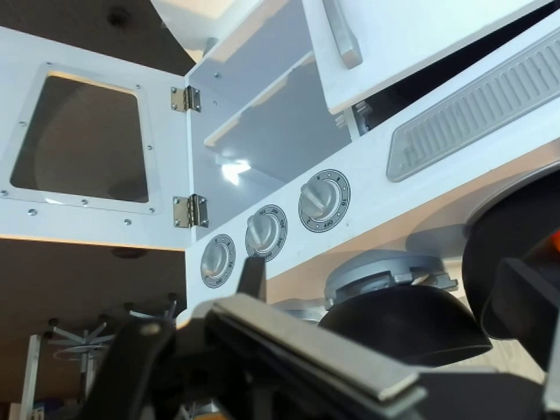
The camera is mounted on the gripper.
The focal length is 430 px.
### Next: depth of the surface at (x=102, y=254) minus depth of the surface at (x=402, y=339). Give it in mm.
2677

### Find the distance between the tilted black bowl at (x=525, y=216) and the camera. Give it in mm.
298

### Estimate depth: the surface at (x=187, y=178). Give it in mm.
581

### How much distance separates the camera from the surface at (x=468, y=160)? Give it in mm.
296

